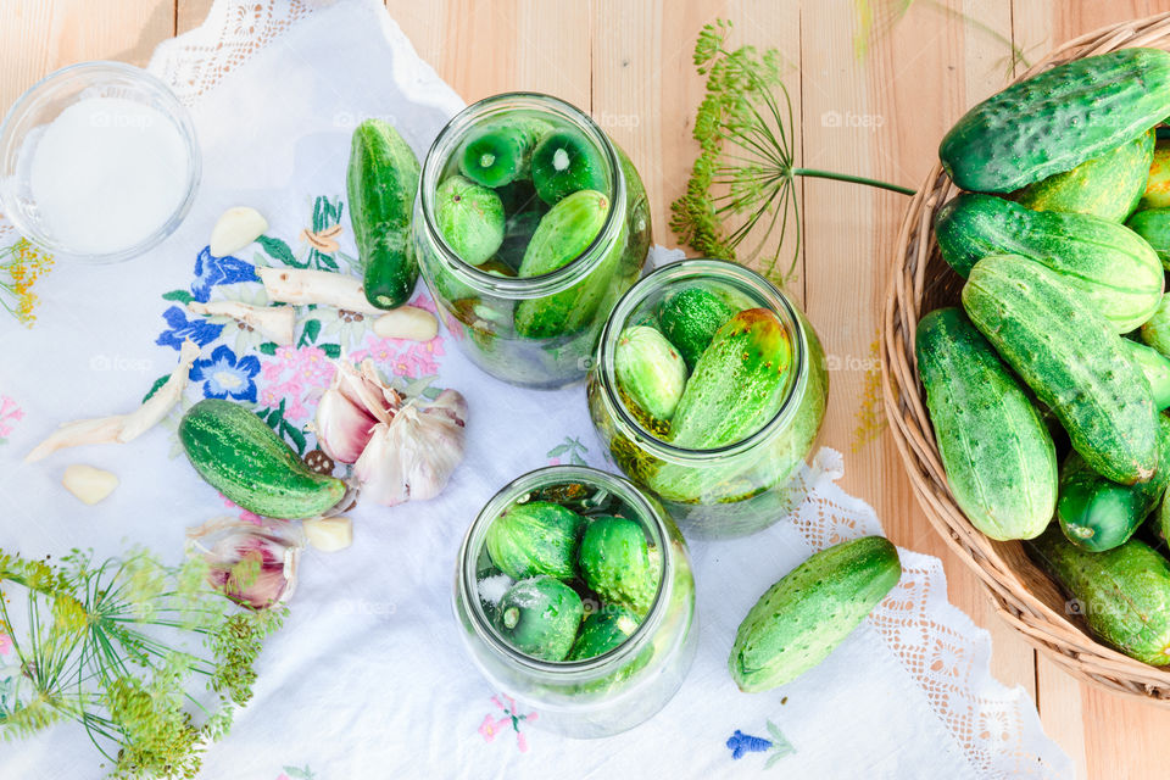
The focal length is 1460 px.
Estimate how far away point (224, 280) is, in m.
0.777
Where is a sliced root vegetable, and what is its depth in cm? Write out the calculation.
Position in the image: (122, 421)
Opposite edges: (26, 462), (198, 356)
Size in the image = sqrt((198 - 26)**2 + (462 - 356)**2) = 202 px
Physical size ~ 10.5 cm
Distance from the camera = focal length * physical size / size in the image = 1460 * 10.5 / 202 = 75.9 cm
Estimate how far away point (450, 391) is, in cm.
75.0
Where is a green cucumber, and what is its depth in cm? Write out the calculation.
Position in the image: (985, 429)
Opposite edges: (936, 310), (1031, 536)
Size in the image = sqrt((1031 - 936)**2 + (536 - 310)**2) = 245 px
Physical size ~ 10.8 cm
Distance from the camera = focal length * physical size / size in the image = 1460 * 10.8 / 245 = 64.4 cm
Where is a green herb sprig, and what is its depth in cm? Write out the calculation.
Position in the image: (744, 154)
Opposite edges: (729, 22), (751, 258)
Size in the image = sqrt((751 - 729)**2 + (258 - 22)**2) = 237 px
Physical size ~ 12.5 cm
Distance from the camera = focal length * physical size / size in the image = 1460 * 12.5 / 237 = 77.0 cm
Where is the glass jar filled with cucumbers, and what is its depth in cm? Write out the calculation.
Position in the image: (528, 234)
Opposite edges: (521, 93), (538, 385)
Size in the image = sqrt((538 - 521)**2 + (385 - 93)**2) = 292 px
Physical size ~ 12.9 cm
Distance from the camera = focal length * physical size / size in the image = 1460 * 12.9 / 292 = 64.5 cm
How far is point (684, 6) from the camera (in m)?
0.803
